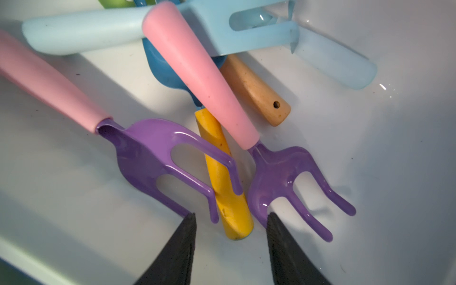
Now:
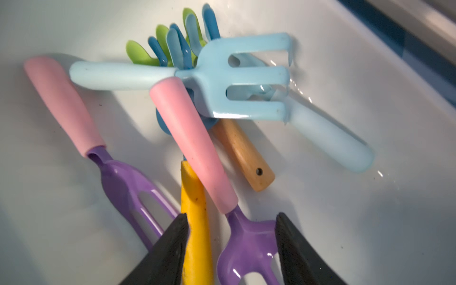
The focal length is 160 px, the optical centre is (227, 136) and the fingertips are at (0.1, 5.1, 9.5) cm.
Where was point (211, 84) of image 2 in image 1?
[211, 15]
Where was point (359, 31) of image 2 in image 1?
out of view
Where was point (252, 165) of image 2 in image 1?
[268, 99]
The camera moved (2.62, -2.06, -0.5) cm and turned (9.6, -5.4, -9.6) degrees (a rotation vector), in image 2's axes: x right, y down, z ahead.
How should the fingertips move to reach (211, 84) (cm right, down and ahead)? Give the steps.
In image 1: (211, 15)
Lens distortion: small
With the camera's turn undone = (211, 15) rotated by (-9.6, 5.4, 9.6) degrees = (243, 53)
Disparity in x = 243 - 211 = 32 px
Pixels from centre = 243 - 227 = 16 px
Depth = (focal length * move right - pixels from centre * move ahead) / disparity = (160 * 2.62 - 16 * (-0.5)) / 32 = (419.2 - (-8)) / 32 = 427.2 / 32 = 13.3 cm
Right of the camera ~ -1.3 cm
Down from the camera ~ -4.1 cm
From the fingertips = (right, down, depth) - fingertips = (-1.3, -4.1, 13.3) - (0.1, 5.1, 9.5) = (-1.4, -9.2, 3.8) cm
Is that point where the fingertips would close? no
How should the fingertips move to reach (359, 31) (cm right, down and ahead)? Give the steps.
In image 1: out of view, so can't triangulate
Estimated depth ~ 11.1 cm
Right of the camera ~ 9.3 cm
Down from the camera ~ -6.8 cm
From the fingertips = (right, down, depth) - fingertips = (9.3, -6.8, 11.1) - (0.1, 5.1, 9.5) = (9.2, -11.9, 1.6) cm
Is that point where the fingertips would close? no
